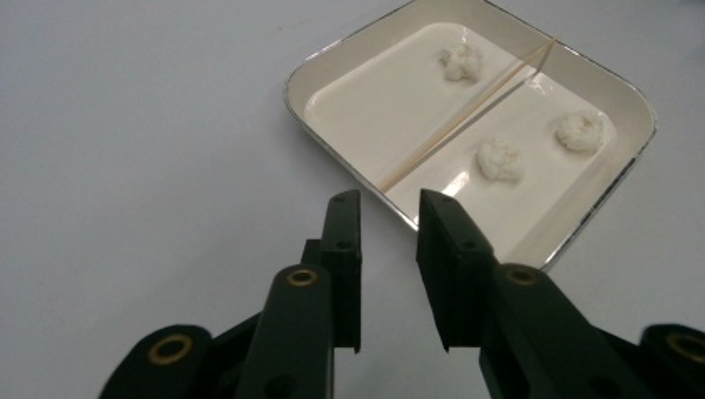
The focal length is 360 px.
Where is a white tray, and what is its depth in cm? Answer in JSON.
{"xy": [373, 98], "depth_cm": 20.2}
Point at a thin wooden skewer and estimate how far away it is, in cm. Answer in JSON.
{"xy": [441, 137], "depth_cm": 19.0}
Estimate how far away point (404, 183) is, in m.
0.17
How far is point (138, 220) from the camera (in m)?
0.16
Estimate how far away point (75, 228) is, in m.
0.16
